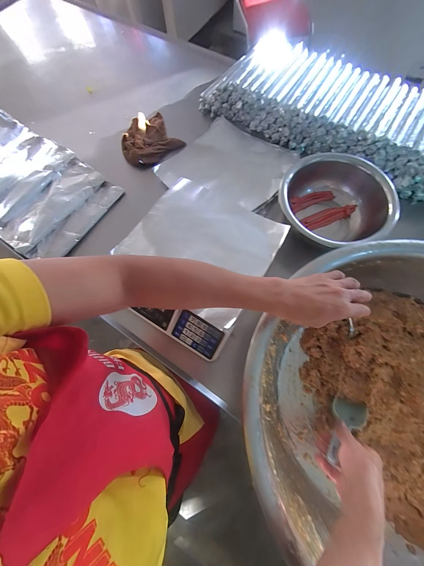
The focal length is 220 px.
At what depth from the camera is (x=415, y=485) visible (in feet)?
1.37

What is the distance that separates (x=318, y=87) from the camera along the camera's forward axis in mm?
700

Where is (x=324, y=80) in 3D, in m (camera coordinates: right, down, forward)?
(0.359, -0.647, 0.712)

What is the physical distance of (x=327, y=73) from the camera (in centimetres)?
72.4

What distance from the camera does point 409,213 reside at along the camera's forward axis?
676mm

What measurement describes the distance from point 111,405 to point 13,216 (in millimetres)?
689

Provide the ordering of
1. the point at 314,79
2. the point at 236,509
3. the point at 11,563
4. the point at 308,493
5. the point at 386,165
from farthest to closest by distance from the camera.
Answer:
the point at 236,509 → the point at 314,79 → the point at 386,165 → the point at 308,493 → the point at 11,563

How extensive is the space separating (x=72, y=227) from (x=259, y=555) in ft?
5.11

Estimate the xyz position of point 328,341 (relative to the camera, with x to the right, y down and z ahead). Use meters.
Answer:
(0.284, 0.142, 0.543)

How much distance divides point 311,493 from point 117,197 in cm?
88.2

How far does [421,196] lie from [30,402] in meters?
0.99

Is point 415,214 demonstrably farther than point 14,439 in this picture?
Yes

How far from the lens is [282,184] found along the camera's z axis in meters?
0.59

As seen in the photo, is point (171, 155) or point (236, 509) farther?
point (236, 509)

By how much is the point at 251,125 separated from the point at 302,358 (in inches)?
30.47

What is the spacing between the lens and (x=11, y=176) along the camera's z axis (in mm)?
708

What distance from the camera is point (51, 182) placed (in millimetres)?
697

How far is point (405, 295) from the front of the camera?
0.54m

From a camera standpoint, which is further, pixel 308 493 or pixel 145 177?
pixel 145 177

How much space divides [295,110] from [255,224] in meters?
0.41

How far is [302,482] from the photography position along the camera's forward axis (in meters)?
0.44

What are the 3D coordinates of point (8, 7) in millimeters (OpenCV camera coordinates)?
(-939, -1270, 1027)

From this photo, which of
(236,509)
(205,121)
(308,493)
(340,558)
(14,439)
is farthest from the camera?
(236,509)
